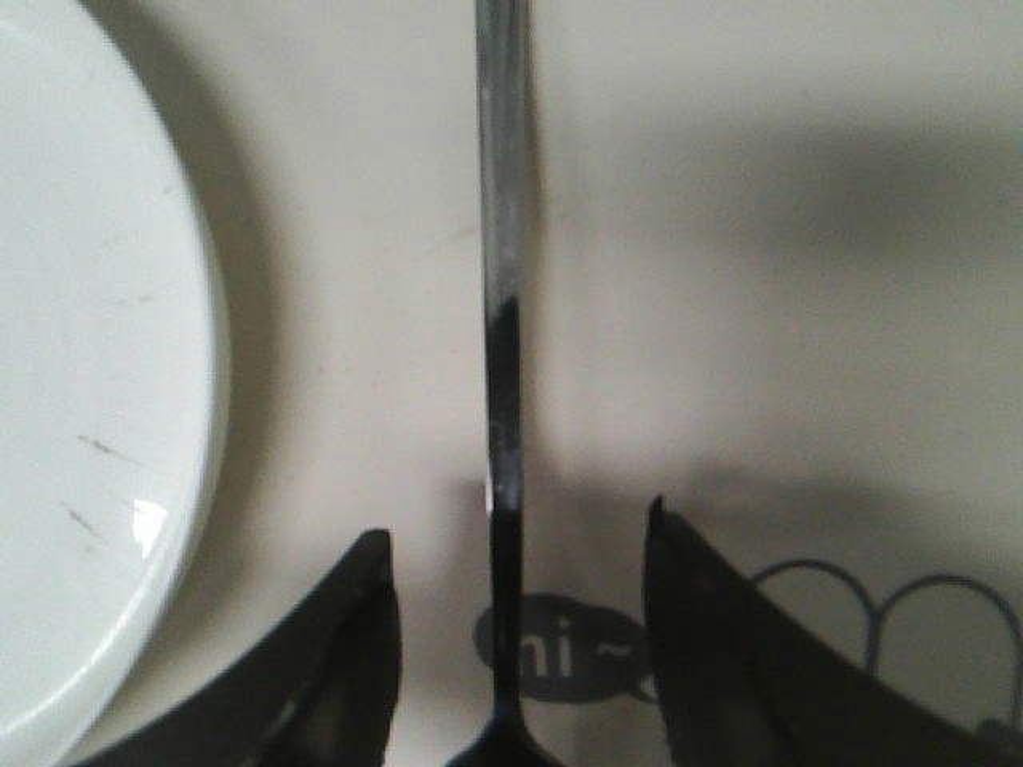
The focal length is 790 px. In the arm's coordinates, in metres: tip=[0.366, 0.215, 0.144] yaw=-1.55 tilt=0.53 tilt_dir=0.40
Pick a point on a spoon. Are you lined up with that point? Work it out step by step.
Spoon: at (505, 743)
Where the gripper would land: (554, 561)
Offset right in the image ≈ -0.010 m
Offset up in the image ≈ -0.031 m
Image right, in the arm's axes = (cos(yaw), sin(yaw)) = (cos(-1.55), sin(-1.55)) = (0.021, -1.000)
Image up, in the arm's axes = (-sin(yaw), cos(yaw)) = (1.000, 0.021)
Move = offset right × image right + offset up × image up = -0.010 × (0.021, -1.000) + (-0.031) × (1.000, 0.021) = (-0.031, 0.009) m
Target = tip + move = (0.366, 0.215) + (-0.031, 0.009) = (0.335, 0.224) m
Distance to move = √((-0.031)² + 0.009²) = 0.032 m
Lined up (within 0.02 m)? 0.032 ≥ 0.02, so no
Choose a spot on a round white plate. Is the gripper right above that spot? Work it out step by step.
Round white plate: at (112, 347)
Where the gripper would land: (554, 561)
Offset right in the image ≈ -0.080 m
Offset up in the image ≈ 0.042 m
Image right, in the arm's axes = (cos(yaw), sin(yaw)) = (cos(-1.55), sin(-1.55)) = (0.021, -1.000)
Image up, in the arm's axes = (-sin(yaw), cos(yaw)) = (1.000, 0.021)
Move = offset right × image right + offset up × image up = -0.080 × (0.021, -1.000) + 0.042 × (1.000, 0.021) = (0.040, 0.081) m
Target = tip + move = (0.366, 0.215) + (0.040, 0.081) = (0.406, 0.296) m
Distance to move = √(0.040² + 0.081²) = 0.090 m
Lined up (within 0.02 m)? 0.090 ≥ 0.02, so no
